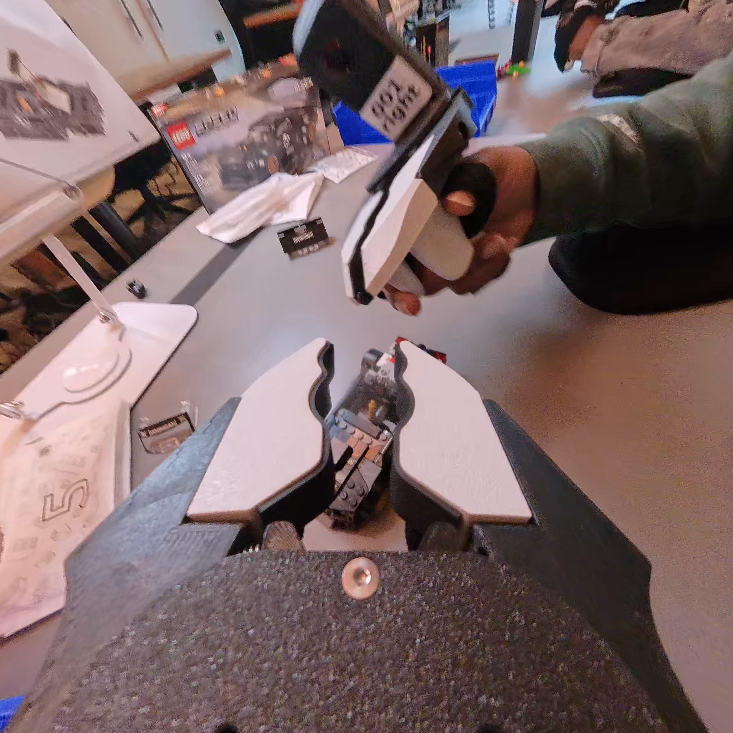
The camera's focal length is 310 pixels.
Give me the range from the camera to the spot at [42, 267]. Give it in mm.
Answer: ~1689 mm.
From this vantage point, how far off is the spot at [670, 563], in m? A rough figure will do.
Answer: ~0.18 m.
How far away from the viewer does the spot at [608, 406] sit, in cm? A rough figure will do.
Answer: ~23 cm.
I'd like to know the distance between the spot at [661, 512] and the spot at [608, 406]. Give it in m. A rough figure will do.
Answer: ~0.07 m.
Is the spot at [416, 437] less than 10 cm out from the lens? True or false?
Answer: True.
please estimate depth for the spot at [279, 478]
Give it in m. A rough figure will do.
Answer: ~0.07 m.
